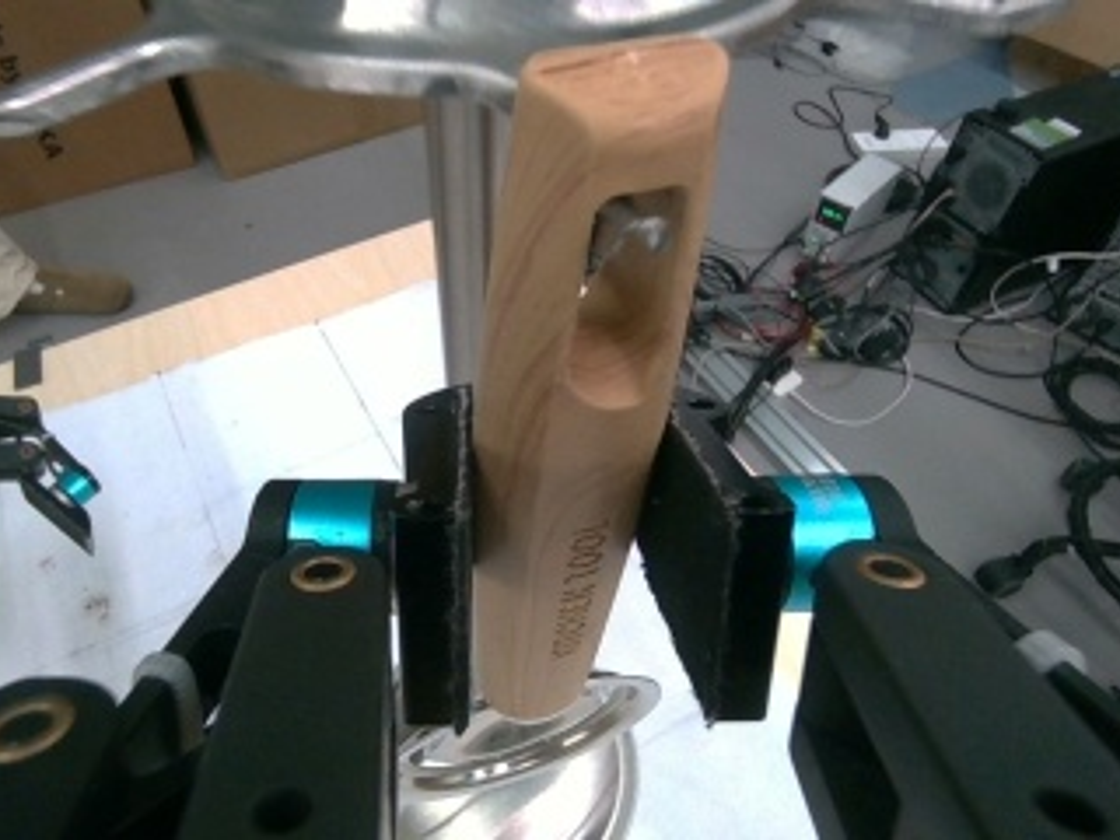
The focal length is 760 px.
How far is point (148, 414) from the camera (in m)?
0.554
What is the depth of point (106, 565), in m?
0.478
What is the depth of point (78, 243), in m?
1.712
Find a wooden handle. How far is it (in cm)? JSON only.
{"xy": [617, 99], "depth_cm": 6.6}
